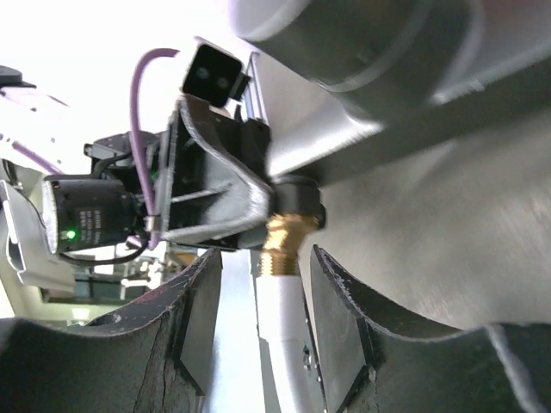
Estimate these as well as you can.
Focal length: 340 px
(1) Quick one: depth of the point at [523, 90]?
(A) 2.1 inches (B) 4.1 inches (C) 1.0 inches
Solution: (B)
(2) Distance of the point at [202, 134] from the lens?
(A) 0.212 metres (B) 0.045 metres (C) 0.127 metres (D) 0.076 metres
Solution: (A)
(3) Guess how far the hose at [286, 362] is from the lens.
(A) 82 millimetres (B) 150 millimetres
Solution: (B)
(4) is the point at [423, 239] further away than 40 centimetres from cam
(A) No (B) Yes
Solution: (A)
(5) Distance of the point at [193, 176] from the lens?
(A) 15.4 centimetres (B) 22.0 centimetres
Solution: (B)
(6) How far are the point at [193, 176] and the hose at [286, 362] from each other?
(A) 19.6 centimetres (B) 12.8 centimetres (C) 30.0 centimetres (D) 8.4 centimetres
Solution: (B)
